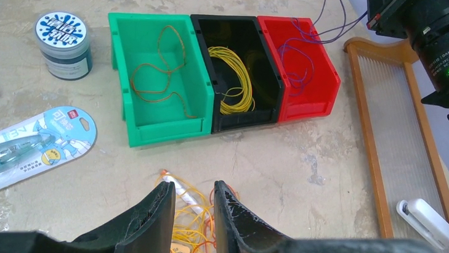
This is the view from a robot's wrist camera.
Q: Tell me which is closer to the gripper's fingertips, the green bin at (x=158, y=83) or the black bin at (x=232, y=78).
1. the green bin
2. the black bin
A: 1. the green bin
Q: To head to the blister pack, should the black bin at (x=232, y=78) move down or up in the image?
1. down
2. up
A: 1. down
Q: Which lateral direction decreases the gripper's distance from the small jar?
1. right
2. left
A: 2. left
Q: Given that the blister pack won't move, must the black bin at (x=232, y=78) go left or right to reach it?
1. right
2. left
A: 2. left
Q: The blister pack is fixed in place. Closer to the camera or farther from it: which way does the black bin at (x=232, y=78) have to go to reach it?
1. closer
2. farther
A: 1. closer
